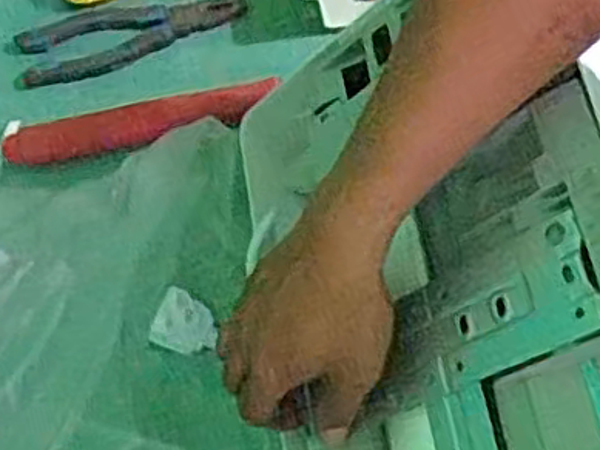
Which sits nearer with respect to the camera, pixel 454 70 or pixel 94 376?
pixel 454 70

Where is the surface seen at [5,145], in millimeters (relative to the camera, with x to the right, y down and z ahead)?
(-250, -67, 751)

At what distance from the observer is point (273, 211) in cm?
64.5

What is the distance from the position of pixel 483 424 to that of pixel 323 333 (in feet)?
0.30

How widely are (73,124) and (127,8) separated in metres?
0.13

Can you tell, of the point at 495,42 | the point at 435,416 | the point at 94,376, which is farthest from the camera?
the point at 94,376

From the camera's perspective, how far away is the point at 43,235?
1.935ft

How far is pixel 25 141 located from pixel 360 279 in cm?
39.0

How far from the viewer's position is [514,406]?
460 mm

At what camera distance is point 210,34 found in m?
0.81

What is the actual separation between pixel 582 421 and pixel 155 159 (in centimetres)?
34.8

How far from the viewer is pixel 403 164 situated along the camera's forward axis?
46.2cm

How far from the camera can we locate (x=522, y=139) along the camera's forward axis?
0.49 metres

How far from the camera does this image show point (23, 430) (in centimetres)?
61.1

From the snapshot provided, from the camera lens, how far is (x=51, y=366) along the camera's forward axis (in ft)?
2.01

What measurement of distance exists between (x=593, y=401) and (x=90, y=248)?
1.124ft

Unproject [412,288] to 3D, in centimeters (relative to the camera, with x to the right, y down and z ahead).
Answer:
(6.5, 3.7, 52.7)

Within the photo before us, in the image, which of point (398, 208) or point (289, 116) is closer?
point (398, 208)

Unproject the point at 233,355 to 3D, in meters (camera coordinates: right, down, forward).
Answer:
(-0.040, 0.077, 0.539)

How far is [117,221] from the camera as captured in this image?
64.2 cm

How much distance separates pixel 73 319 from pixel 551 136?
0.33 meters

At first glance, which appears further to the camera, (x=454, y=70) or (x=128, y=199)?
(x=128, y=199)

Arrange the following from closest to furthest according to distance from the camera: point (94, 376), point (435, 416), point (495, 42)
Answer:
point (495, 42)
point (435, 416)
point (94, 376)
